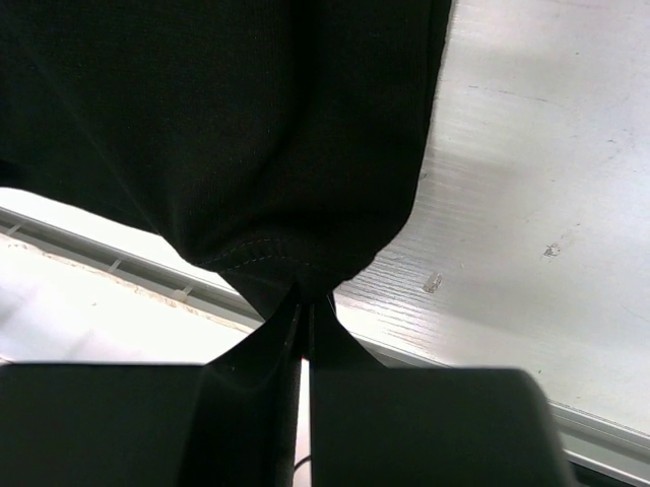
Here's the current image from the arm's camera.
From where the picture was taken, the surface at (x=416, y=109) is about 110 mm away.
From where the picture was taken, the surface at (x=630, y=323) is about 138 mm away.
From where the picture was taken, the surface at (x=151, y=251) is about 231 mm away.
